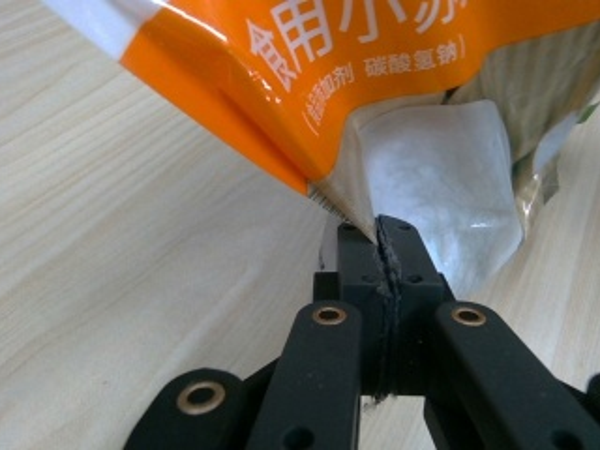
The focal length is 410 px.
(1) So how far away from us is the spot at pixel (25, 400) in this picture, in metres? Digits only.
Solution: 0.135
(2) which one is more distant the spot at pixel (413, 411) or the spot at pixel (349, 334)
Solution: spot at pixel (413, 411)
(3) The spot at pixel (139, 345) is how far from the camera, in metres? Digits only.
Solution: 0.147
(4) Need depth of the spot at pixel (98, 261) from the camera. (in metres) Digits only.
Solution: 0.163
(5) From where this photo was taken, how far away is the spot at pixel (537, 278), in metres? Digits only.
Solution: 0.176
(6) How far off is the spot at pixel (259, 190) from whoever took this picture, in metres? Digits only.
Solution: 0.189
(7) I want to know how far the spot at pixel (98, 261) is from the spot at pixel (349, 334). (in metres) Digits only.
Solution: 0.129
